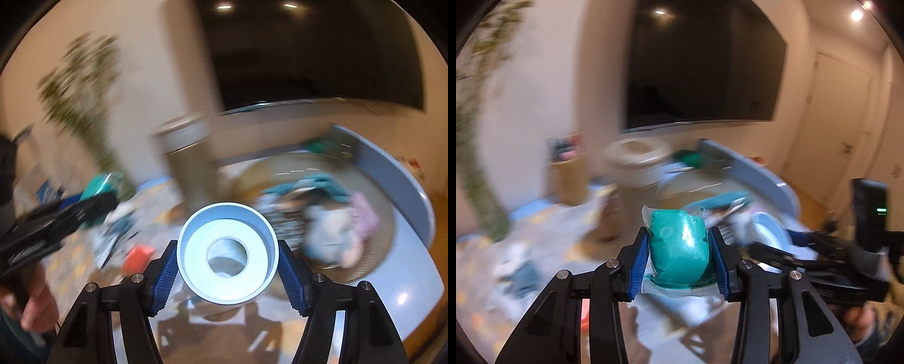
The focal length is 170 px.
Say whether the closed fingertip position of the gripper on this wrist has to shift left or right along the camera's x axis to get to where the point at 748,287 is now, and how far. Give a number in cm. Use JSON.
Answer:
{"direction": "right", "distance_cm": 3.0}

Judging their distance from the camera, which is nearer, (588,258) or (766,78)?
(588,258)

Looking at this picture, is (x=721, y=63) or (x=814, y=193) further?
(x=814, y=193)

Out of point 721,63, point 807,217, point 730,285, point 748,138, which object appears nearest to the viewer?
point 730,285

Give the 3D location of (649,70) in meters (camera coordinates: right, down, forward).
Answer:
(-0.060, -0.248, 0.306)

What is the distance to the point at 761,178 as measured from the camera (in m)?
0.500

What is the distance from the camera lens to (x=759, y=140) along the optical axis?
1.177 meters

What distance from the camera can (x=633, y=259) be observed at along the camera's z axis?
8.2 cm

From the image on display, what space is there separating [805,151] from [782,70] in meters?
1.624

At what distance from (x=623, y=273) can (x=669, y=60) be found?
0.411m

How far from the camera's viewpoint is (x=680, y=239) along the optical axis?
9.8cm

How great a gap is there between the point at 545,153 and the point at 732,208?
1.440 ft

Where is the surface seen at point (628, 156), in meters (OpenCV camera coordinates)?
(-0.050, -0.030, 0.169)

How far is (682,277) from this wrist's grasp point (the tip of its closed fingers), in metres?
0.042

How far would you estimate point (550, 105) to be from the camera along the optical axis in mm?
277

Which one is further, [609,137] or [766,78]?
[766,78]

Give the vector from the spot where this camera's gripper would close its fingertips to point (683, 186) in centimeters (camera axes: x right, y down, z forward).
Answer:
(1.3, -3.5, 26.7)

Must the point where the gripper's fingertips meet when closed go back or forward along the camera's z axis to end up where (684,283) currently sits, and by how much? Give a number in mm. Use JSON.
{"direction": "back", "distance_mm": 36}

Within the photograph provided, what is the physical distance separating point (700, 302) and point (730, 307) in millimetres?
53

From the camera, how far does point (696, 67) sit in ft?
1.224

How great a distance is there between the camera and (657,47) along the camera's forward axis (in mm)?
281

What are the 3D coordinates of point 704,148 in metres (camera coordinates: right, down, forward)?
(0.098, -0.139, 0.623)

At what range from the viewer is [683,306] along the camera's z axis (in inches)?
8.57

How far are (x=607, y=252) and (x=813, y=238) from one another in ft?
1.068

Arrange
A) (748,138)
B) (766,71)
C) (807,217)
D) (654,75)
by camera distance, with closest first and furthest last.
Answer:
(654,75) < (766,71) < (748,138) < (807,217)

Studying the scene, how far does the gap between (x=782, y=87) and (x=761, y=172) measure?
1028mm

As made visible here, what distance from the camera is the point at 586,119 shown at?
36.0cm
